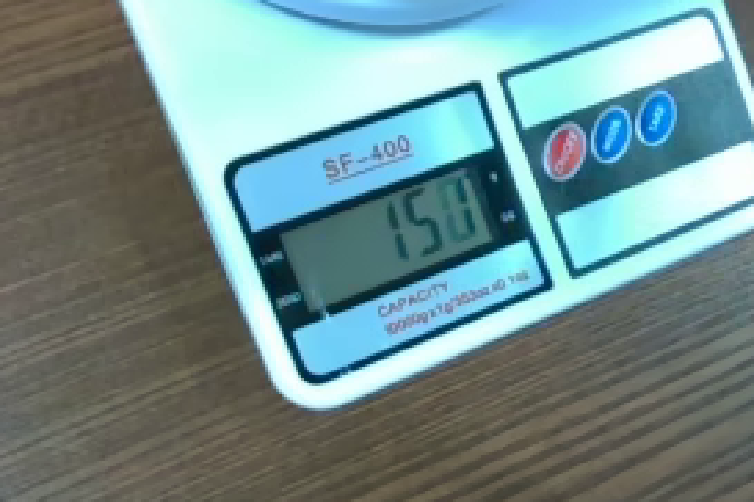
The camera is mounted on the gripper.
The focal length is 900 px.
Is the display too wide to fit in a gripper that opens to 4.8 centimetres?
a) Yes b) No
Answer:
b
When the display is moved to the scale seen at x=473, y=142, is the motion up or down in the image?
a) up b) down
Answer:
a
